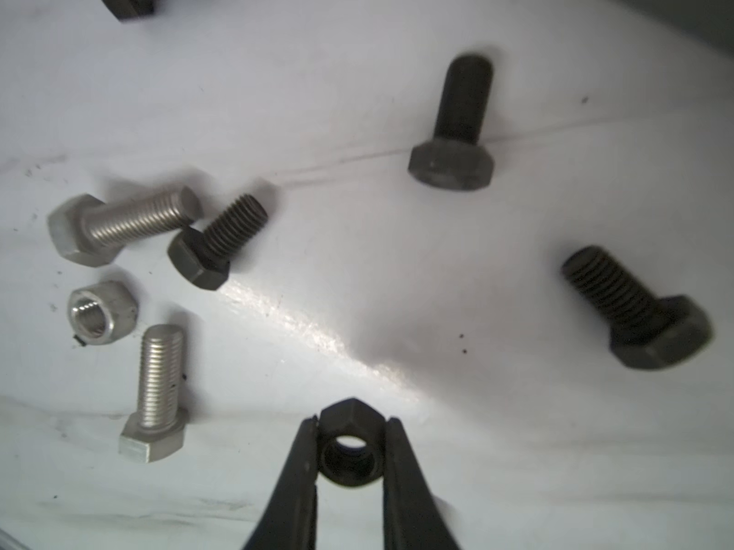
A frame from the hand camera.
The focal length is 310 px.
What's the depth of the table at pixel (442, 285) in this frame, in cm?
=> Roughly 11.4 cm from the viewpoint.
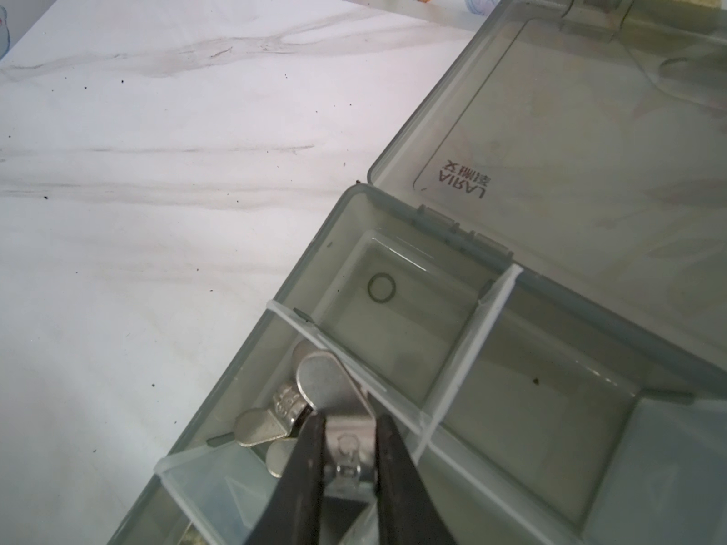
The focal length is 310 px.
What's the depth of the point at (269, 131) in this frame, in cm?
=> Roughly 21.8 cm from the viewpoint.
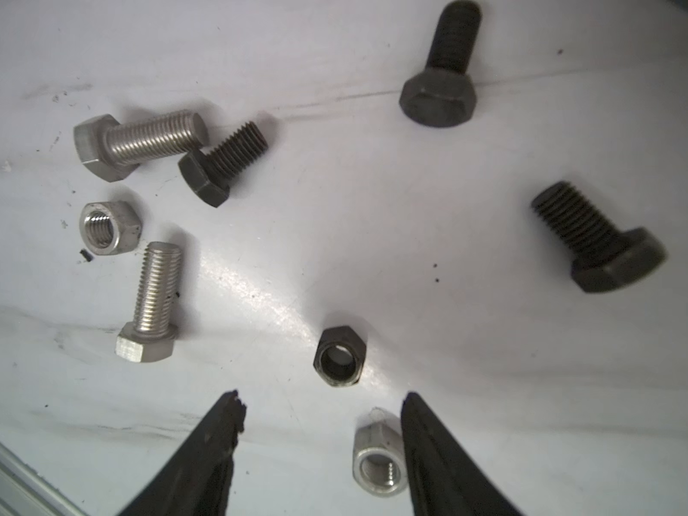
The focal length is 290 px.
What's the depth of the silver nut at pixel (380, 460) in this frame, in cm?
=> Roughly 13.7 cm from the viewpoint.
